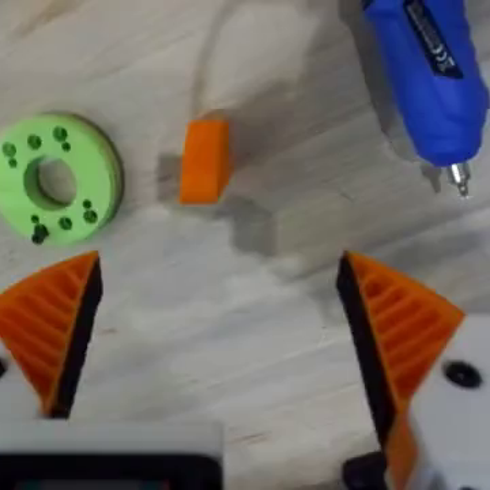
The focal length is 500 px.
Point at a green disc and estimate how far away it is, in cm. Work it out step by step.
Location: (57, 138)
Edge pixels: (56, 115), (56, 242)
Size in the image = 242 − 115 = 127 px
Real size ≈ 8.7 cm
Depth = focal length × real size ÷ size in the image = 500 × 8.7 ÷ 127 = 34.3 cm
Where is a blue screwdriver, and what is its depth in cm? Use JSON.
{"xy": [419, 26], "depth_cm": 26.2}
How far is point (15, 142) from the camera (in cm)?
33.1
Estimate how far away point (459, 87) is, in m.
0.267
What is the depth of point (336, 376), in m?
0.374
